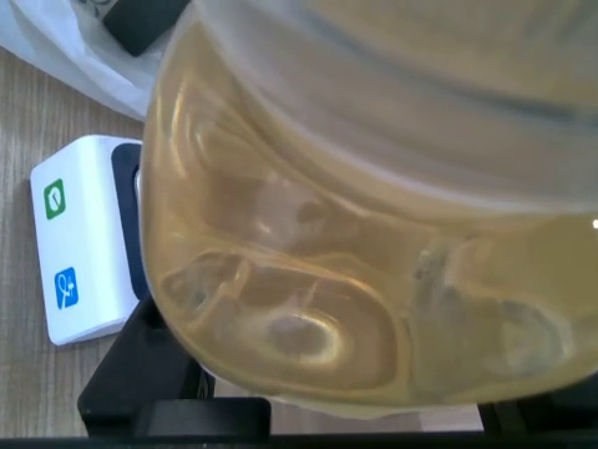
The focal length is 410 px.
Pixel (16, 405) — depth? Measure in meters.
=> Its depth is about 0.18 meters.
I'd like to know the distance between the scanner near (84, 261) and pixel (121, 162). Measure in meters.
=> Around 0.05 meters, point to point.
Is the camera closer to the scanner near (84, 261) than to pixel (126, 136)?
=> Yes
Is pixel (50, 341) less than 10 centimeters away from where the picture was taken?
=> No
